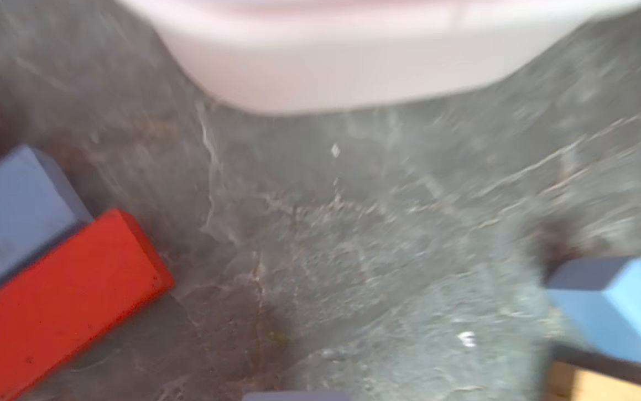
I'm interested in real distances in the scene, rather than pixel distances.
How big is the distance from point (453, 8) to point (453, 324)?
0.097 meters

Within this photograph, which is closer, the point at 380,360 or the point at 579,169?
the point at 380,360

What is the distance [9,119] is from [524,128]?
0.630 ft

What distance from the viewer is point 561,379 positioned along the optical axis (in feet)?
0.422

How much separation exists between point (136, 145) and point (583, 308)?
0.164m

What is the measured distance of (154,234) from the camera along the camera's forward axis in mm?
130

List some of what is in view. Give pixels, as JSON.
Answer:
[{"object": "white tub", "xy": [343, 58]}]

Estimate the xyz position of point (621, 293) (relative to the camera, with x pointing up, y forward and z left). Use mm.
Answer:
(-26, 114, -89)

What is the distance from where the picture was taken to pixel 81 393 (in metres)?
0.117

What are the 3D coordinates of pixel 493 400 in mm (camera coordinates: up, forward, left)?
(-68, 131, -62)

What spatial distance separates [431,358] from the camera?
0.132m

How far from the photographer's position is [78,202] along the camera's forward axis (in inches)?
4.88

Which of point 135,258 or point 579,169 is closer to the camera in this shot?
point 135,258

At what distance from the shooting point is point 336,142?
5.64 inches

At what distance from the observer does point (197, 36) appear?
77 millimetres

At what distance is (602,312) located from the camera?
4.75 inches

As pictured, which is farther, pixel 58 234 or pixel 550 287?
pixel 550 287

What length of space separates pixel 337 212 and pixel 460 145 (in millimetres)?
53
